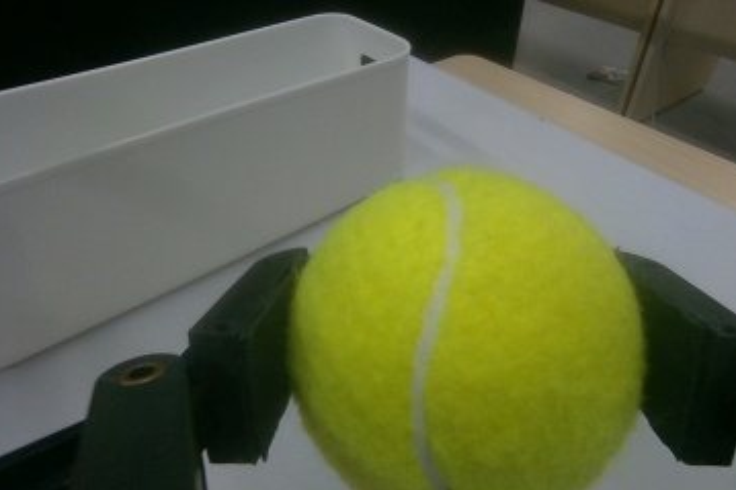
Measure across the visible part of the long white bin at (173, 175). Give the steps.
Actual size ≈ 13.1 cm
Edges: (158, 55), (210, 272)
Size in pixels = √((210 - 158)² + (272 - 55)²) = 223 px
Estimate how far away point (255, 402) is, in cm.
6.6
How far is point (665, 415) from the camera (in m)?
0.075
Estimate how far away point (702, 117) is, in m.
1.743
